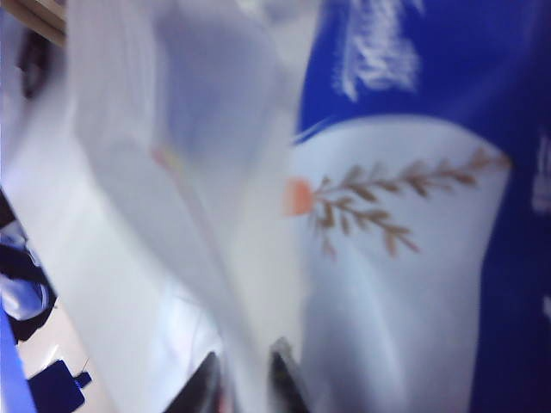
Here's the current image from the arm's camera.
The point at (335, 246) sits 0.15 m from the camera.
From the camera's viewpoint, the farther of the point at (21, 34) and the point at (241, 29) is the point at (21, 34).
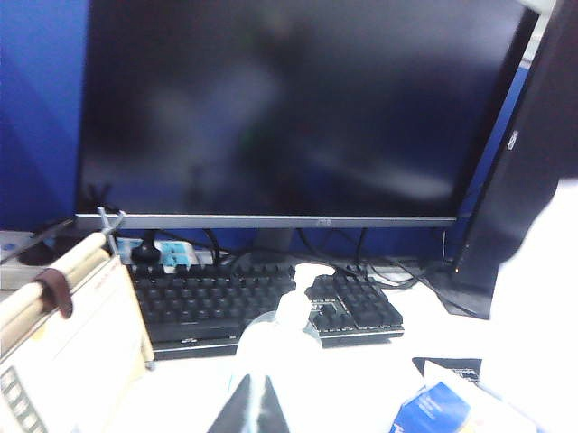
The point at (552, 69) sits 0.61 m from the camera.
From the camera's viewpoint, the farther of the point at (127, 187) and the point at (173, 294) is the point at (173, 294).
